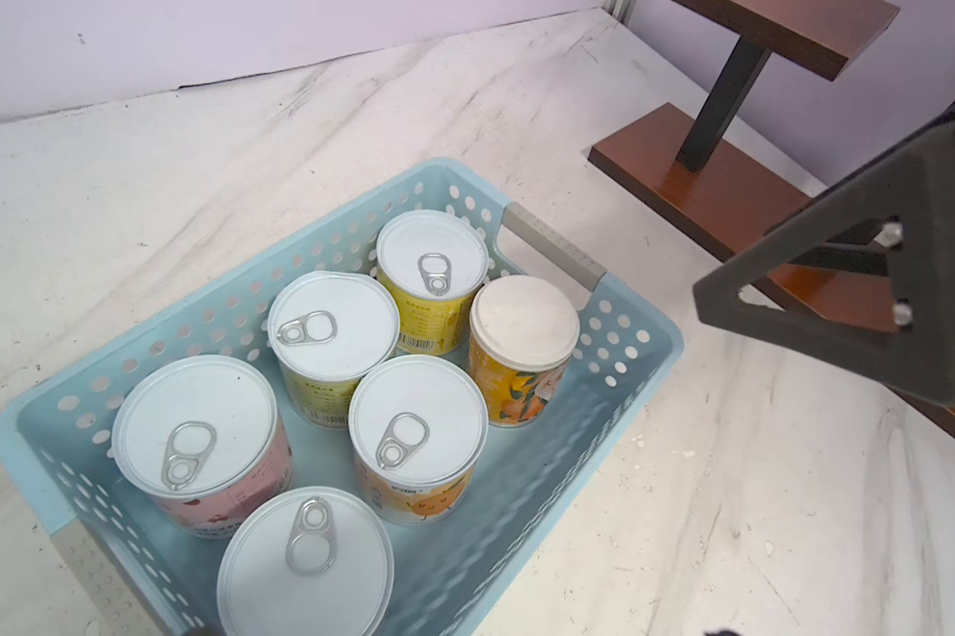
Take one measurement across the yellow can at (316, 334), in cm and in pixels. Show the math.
Physical span ≈ 6.8 cm
Edge pixels: (272, 306), (370, 369)
Span in the image = √((370 - 272)² + (369 - 306)²) = 117 px
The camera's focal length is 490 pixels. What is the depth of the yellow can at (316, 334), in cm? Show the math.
Depth = focal length · physical span / span in the image = 490 · 6.8 / 117 = 28.5 cm
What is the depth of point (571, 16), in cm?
67.9
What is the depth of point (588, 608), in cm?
29.0
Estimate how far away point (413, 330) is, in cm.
33.6
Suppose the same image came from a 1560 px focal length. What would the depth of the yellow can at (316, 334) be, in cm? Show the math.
Depth = focal length · physical span / span in the image = 1560 · 6.8 / 117 = 90.7 cm
